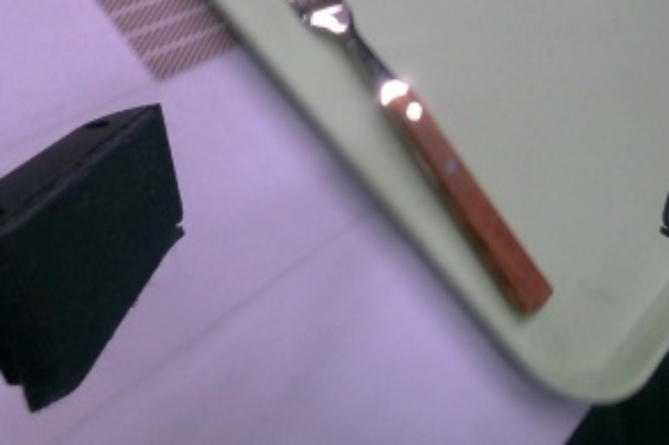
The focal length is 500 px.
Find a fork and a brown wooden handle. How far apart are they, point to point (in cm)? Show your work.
Fork: pixel (323, 10), depth ~ 22.8 cm
Brown wooden handle: pixel (521, 279), depth ~ 18.7 cm
Gap across the image ~ 14.0 cm
Depth gap = 22.8 - 18.7 = 4.1 cm
Distance = sqrt(gap across the image**2 + depth gap**2) = sqrt(14.0**2 + 4.1**2) = 14.6 cm
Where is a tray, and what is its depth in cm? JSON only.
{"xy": [574, 17], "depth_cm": 27.0}
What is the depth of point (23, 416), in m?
0.137
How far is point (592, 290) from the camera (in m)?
0.198
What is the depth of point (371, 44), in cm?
22.6
